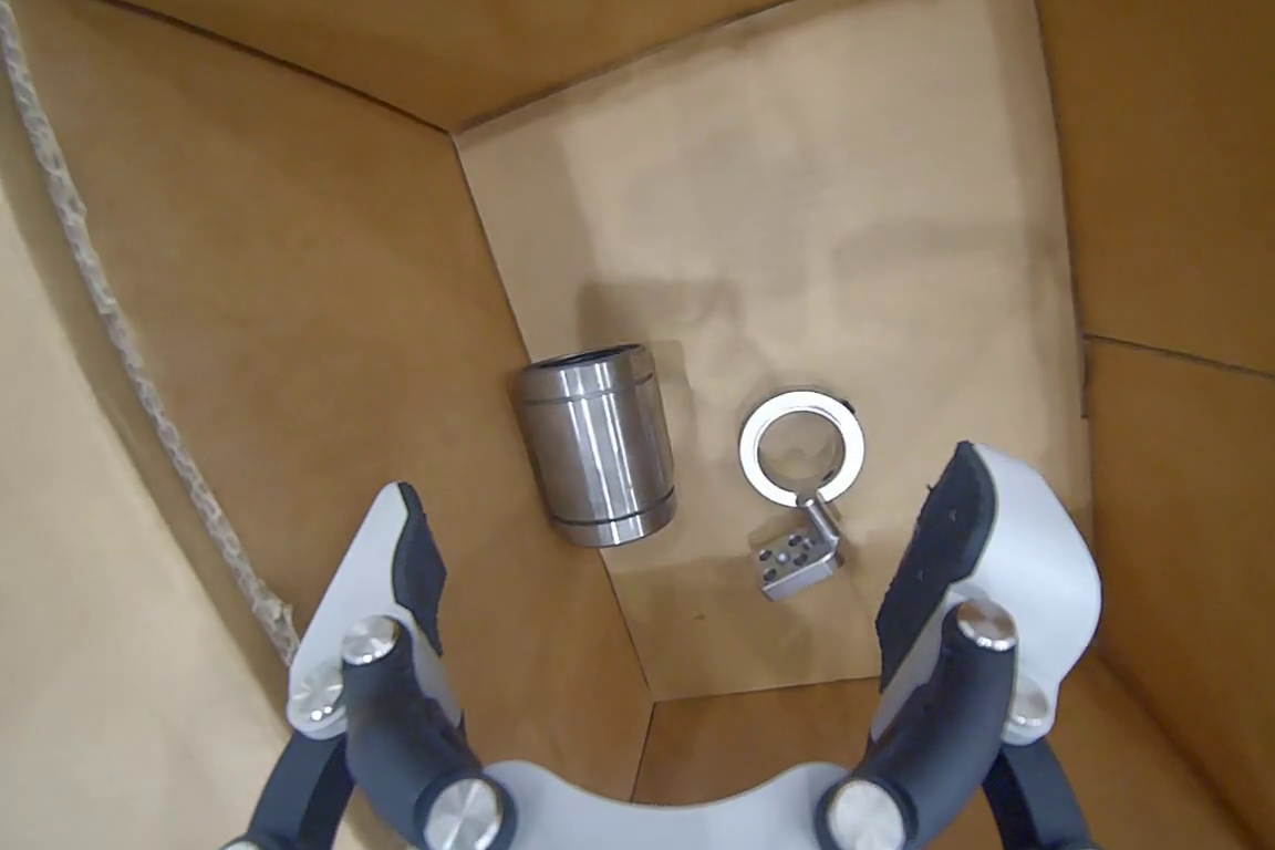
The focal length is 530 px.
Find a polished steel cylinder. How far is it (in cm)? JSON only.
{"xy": [597, 452], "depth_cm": 18.8}
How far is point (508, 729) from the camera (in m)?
0.166
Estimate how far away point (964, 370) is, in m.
0.207
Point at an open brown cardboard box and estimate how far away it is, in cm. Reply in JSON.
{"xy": [775, 39], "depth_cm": 18.2}
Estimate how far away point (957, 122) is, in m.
0.181
